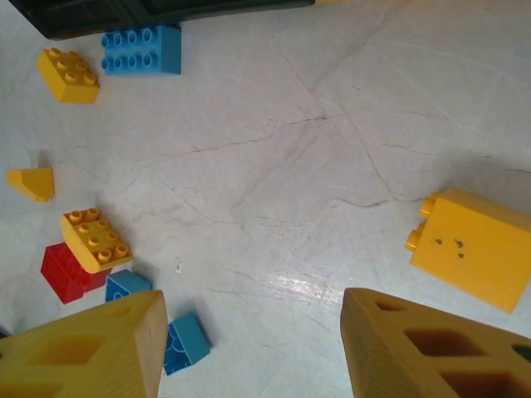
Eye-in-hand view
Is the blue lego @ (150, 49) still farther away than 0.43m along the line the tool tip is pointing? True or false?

False.

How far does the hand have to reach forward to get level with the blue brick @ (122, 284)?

Still 0.156m.

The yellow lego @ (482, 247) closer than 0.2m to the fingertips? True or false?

True.

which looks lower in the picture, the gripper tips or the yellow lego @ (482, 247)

The gripper tips are lower in the picture.

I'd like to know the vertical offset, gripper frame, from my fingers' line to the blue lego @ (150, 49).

About 0.030m up.

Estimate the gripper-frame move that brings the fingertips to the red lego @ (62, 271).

The gripper should go 0.172m to the left, 0.168m down and 0.201m forward.

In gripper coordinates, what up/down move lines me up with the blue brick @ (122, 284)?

It's 0.140m down.

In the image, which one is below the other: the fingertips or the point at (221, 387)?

In the image, the point at (221, 387) is below the fingertips.

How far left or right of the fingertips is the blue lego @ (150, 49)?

It's 0.068m to the left.

